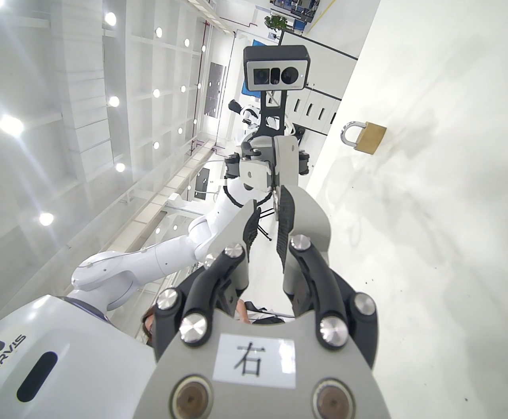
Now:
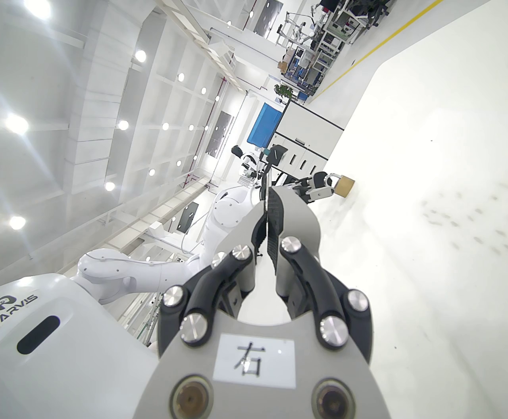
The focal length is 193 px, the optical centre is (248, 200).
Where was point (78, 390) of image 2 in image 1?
out of view
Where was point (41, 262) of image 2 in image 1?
[78, 250]
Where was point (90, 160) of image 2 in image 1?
[92, 146]
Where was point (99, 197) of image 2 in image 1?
[114, 179]
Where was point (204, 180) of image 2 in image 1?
[210, 143]
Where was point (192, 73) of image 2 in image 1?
[170, 25]
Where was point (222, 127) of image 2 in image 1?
[215, 81]
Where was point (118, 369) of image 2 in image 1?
[127, 389]
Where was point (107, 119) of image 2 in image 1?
[97, 98]
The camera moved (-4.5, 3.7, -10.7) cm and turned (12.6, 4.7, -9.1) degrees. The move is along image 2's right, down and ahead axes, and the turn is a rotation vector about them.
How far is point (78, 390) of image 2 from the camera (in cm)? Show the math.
In image 1: out of view, so can't triangulate
Depth ≈ 24.6 cm
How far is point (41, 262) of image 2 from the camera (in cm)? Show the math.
In image 1: (78, 250)
Lens distortion: too large to triangulate
Depth ≈ 296.3 cm
